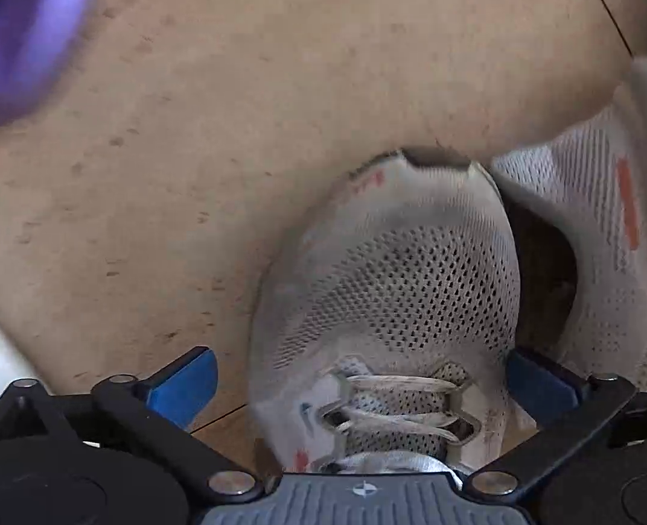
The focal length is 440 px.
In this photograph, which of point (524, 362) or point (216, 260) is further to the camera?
point (216, 260)

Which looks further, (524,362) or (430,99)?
(430,99)

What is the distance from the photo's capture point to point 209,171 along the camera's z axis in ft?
0.571

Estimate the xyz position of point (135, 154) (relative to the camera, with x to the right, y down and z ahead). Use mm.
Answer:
(-78, -43, 174)

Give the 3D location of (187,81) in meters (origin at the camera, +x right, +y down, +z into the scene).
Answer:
(-0.054, -0.069, 0.163)

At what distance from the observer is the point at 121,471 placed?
0.191 ft

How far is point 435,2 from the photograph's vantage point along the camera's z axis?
0.148 metres

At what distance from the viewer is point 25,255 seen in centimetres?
19.2

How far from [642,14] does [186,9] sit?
0.191 metres

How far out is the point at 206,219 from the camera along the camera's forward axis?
0.180m

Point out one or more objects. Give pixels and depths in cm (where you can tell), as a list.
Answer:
- beige floor (300, 2): 15.1 cm
- worn white mesh sneaker (391, 279)

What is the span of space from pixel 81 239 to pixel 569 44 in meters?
0.223

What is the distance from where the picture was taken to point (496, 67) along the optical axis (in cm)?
15.4

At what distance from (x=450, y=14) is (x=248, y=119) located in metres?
0.086

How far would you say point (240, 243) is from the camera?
0.599ft

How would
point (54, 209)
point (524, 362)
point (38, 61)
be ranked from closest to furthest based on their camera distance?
point (524, 362) → point (38, 61) → point (54, 209)

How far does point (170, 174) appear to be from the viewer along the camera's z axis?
6.90 inches

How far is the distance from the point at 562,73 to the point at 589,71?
1.3 cm
